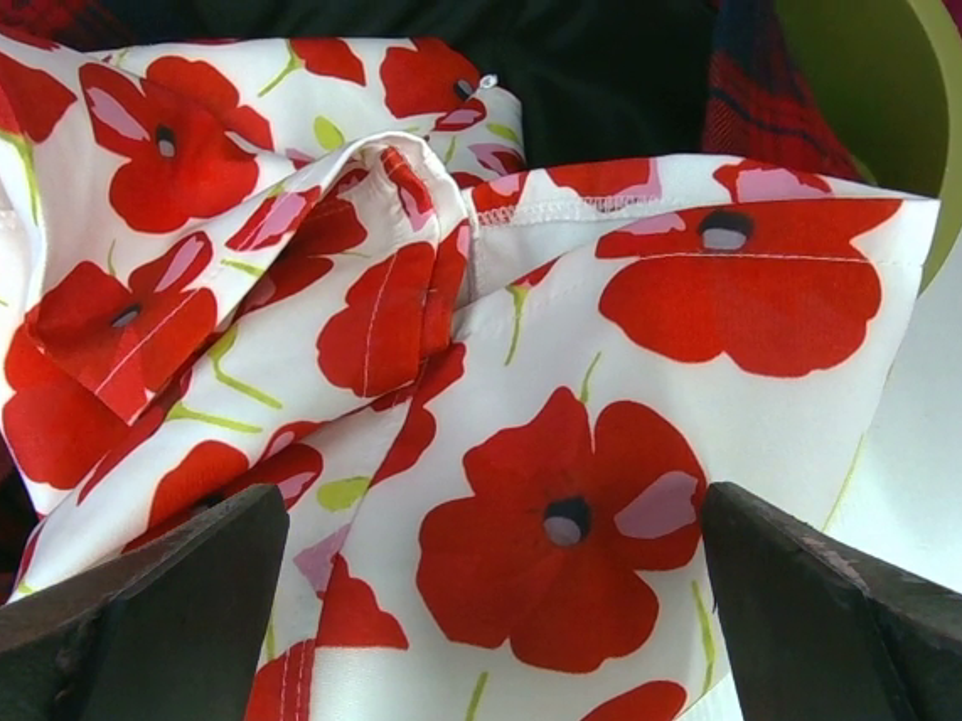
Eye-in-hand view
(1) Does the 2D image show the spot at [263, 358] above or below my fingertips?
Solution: above
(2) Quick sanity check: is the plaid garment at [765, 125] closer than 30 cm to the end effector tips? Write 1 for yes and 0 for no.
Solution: 1
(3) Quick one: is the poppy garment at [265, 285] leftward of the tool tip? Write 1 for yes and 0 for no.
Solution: 1
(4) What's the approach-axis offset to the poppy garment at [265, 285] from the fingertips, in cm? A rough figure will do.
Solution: 8
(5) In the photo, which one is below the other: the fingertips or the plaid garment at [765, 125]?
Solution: the fingertips
